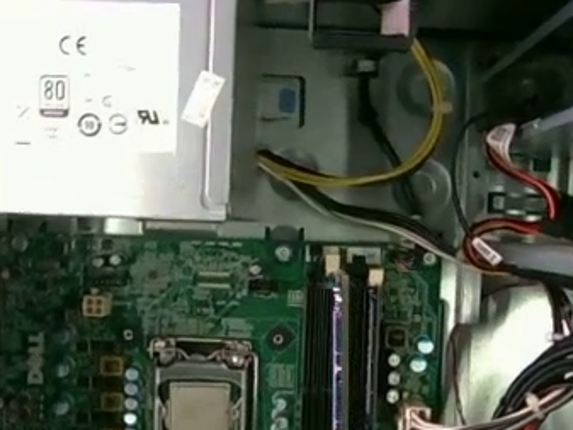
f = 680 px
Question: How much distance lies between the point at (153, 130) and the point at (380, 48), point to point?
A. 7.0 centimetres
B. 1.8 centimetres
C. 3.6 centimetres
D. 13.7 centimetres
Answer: A

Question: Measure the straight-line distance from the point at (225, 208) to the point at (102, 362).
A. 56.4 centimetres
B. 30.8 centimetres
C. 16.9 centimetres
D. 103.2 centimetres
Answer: C

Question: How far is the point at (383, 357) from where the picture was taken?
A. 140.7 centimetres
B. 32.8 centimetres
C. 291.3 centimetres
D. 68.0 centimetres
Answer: B

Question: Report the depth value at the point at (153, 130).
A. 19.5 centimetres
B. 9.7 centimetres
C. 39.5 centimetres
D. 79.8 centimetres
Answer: A

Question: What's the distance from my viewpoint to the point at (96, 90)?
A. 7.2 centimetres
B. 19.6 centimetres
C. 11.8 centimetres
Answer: B

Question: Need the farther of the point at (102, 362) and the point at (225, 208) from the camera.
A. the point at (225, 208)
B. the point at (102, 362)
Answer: B

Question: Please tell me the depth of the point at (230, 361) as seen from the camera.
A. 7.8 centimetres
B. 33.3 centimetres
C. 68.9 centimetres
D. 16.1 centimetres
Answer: B

